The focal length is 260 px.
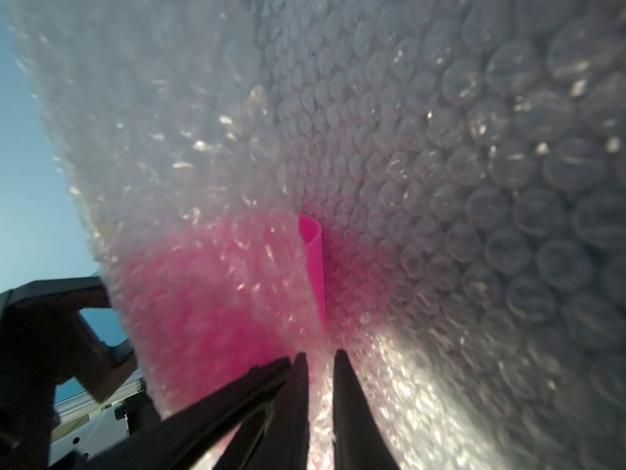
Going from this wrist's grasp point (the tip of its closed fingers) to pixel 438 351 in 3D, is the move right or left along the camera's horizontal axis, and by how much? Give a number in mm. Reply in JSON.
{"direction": "right", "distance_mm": 40}

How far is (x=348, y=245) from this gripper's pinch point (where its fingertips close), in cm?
5.0

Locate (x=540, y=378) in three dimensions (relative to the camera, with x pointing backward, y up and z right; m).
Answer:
(-0.063, -0.032, 0.054)

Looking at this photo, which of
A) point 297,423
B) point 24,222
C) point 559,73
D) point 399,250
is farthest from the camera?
point 24,222

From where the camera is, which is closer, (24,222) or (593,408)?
(593,408)

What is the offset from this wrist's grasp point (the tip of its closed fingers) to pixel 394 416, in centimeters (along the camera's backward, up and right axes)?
(-1.5, -2.3, 3.3)

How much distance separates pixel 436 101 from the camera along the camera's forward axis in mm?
66

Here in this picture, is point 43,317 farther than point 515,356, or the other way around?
point 43,317

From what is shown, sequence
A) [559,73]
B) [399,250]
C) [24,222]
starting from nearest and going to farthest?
[559,73] < [399,250] < [24,222]

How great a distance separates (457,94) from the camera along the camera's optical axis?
6.2cm

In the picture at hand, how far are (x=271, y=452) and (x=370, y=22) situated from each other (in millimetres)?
108

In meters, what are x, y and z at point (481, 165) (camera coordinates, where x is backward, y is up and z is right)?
(-0.062, 0.015, 0.040)

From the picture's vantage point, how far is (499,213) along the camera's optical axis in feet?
0.203

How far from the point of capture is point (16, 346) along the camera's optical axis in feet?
0.348

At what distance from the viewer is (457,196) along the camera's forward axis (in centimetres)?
6.9

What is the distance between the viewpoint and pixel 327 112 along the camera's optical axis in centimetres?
9.7

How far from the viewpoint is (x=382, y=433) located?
0.121 m

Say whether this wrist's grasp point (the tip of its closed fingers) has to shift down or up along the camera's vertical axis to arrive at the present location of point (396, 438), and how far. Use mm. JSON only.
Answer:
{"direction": "down", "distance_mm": 32}

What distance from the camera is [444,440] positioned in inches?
3.61

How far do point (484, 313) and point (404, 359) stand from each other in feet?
0.131

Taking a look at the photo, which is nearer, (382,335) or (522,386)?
(522,386)

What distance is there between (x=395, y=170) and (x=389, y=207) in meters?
0.012

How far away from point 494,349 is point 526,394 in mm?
11

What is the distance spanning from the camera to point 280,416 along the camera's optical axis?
71mm

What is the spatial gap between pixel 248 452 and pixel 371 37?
0.116 meters

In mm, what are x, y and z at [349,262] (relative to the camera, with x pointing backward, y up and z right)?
(-117, -11, 17)
